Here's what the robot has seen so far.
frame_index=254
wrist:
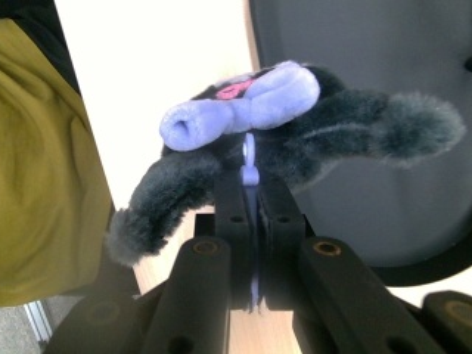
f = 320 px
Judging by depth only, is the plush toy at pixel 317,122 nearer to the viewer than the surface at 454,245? yes
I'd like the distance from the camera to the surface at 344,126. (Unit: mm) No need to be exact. 103 mm
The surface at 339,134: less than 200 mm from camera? yes
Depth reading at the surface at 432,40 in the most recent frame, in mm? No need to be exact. 232 mm
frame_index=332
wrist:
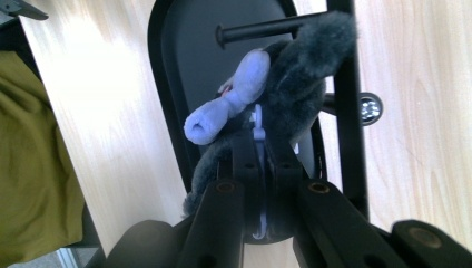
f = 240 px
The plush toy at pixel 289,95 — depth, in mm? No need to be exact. 96 mm
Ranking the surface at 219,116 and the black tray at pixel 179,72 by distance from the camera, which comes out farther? the black tray at pixel 179,72
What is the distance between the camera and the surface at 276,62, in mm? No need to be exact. 94 mm
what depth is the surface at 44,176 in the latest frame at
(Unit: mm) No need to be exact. 362 mm
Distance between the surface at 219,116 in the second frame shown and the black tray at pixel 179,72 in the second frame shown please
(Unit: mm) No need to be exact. 195 mm
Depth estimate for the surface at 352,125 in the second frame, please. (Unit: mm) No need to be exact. 80 mm
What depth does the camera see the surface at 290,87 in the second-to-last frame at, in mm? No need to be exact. 97 mm
